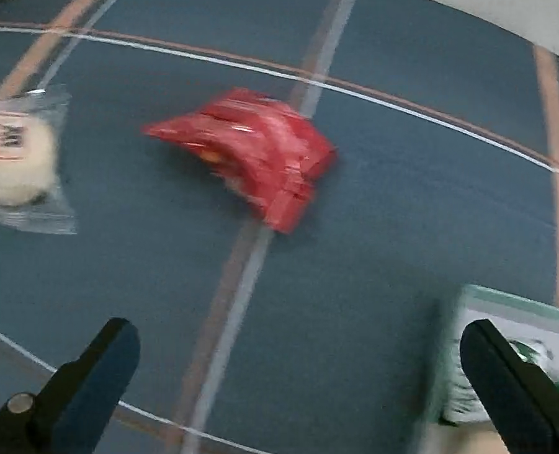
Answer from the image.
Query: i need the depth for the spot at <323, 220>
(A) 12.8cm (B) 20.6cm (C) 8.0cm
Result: (B)
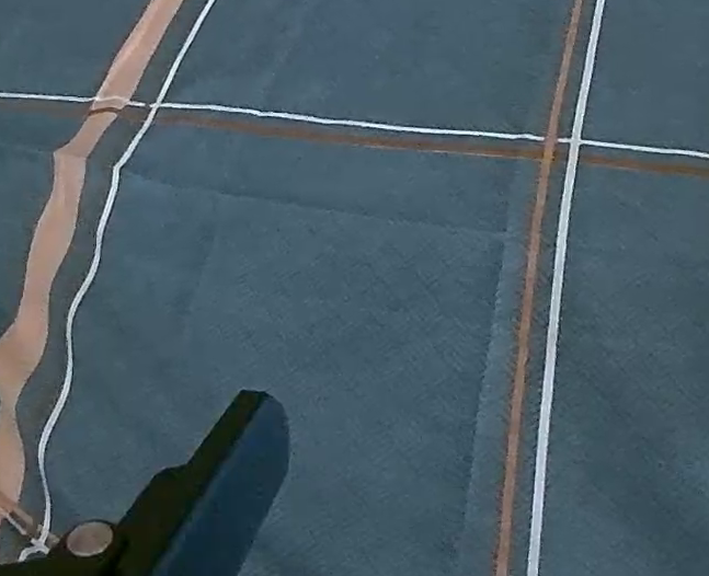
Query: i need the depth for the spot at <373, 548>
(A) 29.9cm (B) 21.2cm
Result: (B)
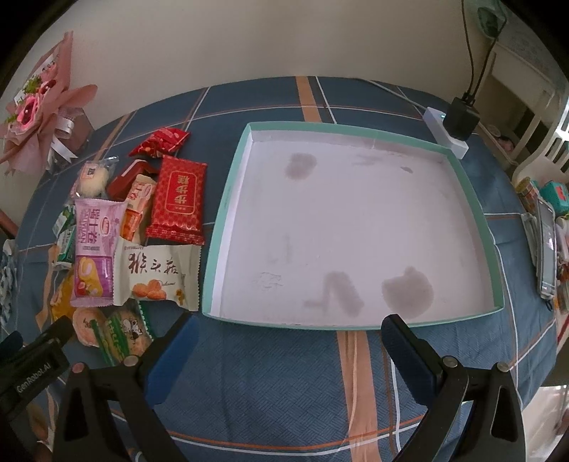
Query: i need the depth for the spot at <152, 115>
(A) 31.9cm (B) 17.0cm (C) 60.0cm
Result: (A)
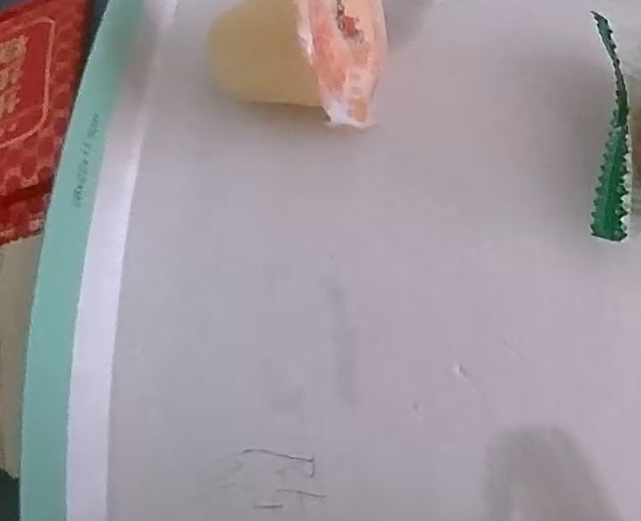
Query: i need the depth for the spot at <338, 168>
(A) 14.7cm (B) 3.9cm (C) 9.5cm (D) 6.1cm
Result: (A)
